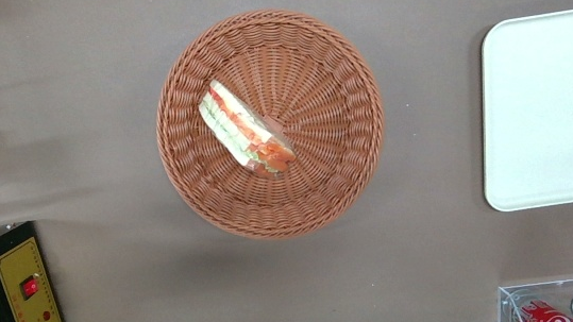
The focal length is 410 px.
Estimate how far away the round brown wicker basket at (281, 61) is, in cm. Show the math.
Physical size ≈ 28.9 cm
Edges: (270, 11), (270, 237)
Apparent size = 237 − 11 = 226 px
Distance = focal length × physical size ÷ apparent size = 410 × 28.9 ÷ 226 = 52.4 cm
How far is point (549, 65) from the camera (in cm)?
56.1
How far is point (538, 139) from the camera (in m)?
0.585
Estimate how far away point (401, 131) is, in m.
0.586
